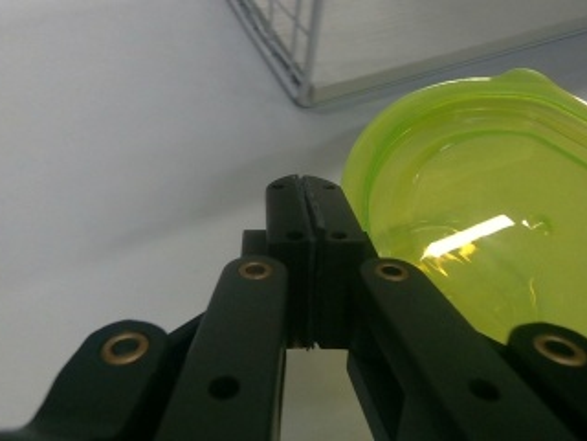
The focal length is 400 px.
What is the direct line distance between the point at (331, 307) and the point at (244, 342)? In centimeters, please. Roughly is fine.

~3 centimeters

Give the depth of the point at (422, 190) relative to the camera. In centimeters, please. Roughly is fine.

~18 centimeters

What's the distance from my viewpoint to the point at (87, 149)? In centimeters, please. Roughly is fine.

~18 centimeters

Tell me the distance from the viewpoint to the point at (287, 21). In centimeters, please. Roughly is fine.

~22 centimeters

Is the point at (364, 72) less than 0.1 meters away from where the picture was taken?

no

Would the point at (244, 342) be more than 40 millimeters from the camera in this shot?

yes

